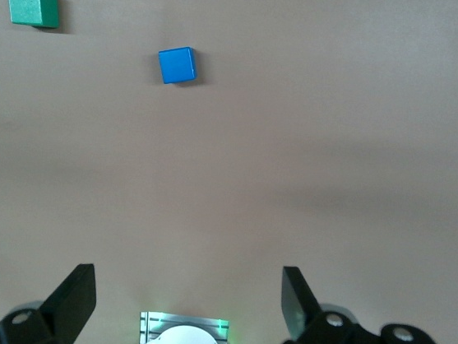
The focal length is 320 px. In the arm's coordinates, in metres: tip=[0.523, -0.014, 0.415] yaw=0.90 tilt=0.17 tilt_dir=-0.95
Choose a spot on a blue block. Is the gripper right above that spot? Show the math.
Blue block: pixel (177, 62)
Going straight down, the gripper lands at: (215, 126)
Error right in the image ≈ -0.056 m
Error up in the image ≈ 0.110 m
Image right, in the arm's axes = (cos(yaw), sin(yaw)) = (cos(0.90), sin(0.90)) = (0.622, 0.783)
Image up, in the arm's axes = (-sin(yaw), cos(yaw)) = (-0.783, 0.622)
Move = error right * image right + error up * image up = -0.056 * (0.622, 0.783) + 0.110 * (-0.783, 0.622) = (-0.121, 0.025) m
Goal = tip + move = (0.523, -0.014) + (-0.121, 0.025) = (0.402, 0.011) m
Length of the move = sqrt((-0.121)^2 + 0.025^2) = 0.124 m
Lined up (within 0.02 m)? 0.124 >= 0.02, so no
